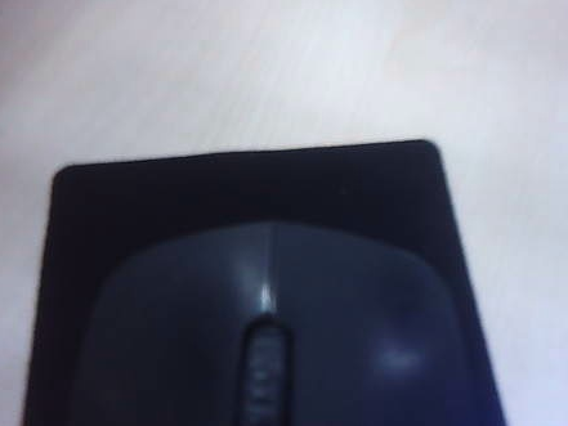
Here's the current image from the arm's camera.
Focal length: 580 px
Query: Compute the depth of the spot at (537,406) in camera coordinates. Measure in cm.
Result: about 21.8 centimeters
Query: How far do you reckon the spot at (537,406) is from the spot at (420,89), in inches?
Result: about 6.4 inches
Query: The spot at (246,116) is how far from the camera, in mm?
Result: about 293 millimeters
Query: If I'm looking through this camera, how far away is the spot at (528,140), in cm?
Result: about 27.9 centimeters
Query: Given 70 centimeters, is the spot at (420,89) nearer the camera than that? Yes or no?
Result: yes
